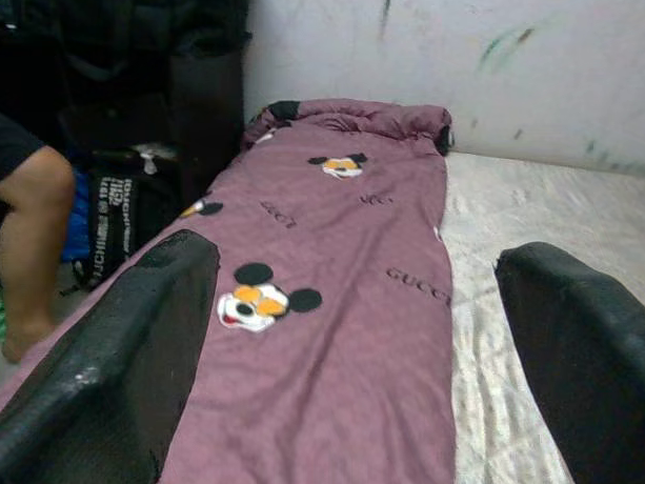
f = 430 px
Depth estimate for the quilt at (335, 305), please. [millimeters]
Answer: 586 millimeters
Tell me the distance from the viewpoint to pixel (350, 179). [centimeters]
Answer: 92.6 centimeters
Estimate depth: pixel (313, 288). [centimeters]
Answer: 62.0 centimeters
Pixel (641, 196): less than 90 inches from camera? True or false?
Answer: true
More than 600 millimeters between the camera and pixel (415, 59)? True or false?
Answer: true
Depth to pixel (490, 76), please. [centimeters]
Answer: 110.3 centimeters
